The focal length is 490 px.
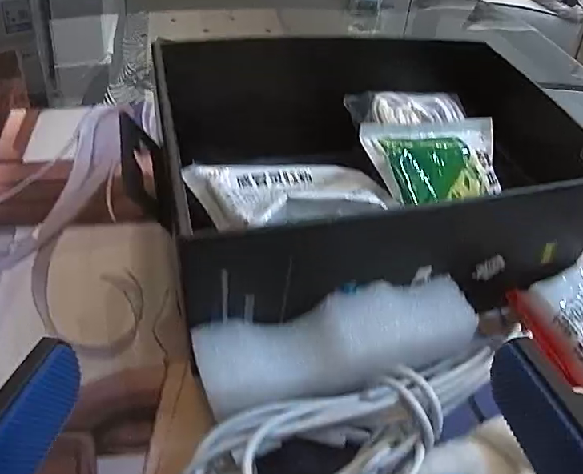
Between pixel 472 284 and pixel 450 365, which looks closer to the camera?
pixel 450 365

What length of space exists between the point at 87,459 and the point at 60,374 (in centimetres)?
6.8

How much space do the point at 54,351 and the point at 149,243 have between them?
121 mm

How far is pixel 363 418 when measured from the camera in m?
0.14

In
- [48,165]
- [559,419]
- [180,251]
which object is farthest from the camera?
[48,165]

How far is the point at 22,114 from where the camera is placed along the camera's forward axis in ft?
0.91

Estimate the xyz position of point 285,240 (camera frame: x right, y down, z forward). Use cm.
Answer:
(-0.2, 0.1, 13.1)

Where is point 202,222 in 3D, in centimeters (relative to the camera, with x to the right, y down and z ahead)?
(-3.7, -0.6, 20.1)

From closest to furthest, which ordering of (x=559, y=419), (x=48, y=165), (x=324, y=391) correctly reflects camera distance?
(x=559, y=419) < (x=324, y=391) < (x=48, y=165)

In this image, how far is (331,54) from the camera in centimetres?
22.2

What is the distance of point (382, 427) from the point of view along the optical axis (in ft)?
0.47

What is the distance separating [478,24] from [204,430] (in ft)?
1.77

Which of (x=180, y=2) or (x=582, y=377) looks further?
(x=180, y=2)

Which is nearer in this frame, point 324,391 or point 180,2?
point 324,391

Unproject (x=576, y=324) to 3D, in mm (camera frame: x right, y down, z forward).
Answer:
(117, 38, 177)

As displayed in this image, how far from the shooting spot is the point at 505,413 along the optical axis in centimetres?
10.2

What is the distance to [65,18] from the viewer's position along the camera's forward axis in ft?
1.33

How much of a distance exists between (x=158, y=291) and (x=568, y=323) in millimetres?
170

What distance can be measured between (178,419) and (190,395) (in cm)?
1.0

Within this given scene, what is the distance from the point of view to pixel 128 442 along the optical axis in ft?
0.50

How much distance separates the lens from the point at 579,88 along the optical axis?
41.0 cm

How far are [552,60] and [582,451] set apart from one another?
50.2 centimetres

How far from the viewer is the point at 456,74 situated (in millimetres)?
246
